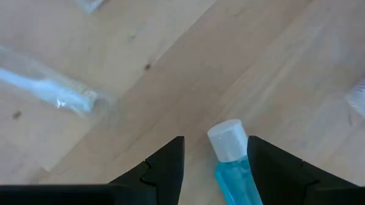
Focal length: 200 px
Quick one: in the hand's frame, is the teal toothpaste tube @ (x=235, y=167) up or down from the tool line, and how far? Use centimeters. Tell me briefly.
Move 2.1 centimetres down.

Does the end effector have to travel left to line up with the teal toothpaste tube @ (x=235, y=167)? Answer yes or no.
No

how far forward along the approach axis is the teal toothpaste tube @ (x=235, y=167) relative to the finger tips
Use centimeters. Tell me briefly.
0.7 centimetres.

